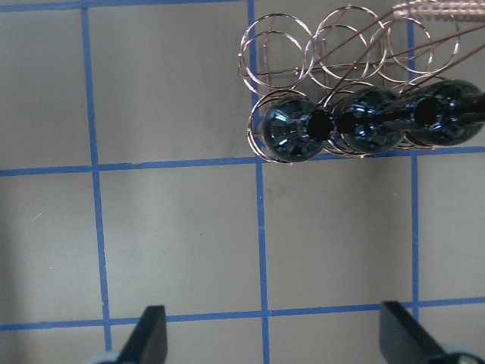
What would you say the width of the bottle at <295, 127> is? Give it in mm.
68 mm
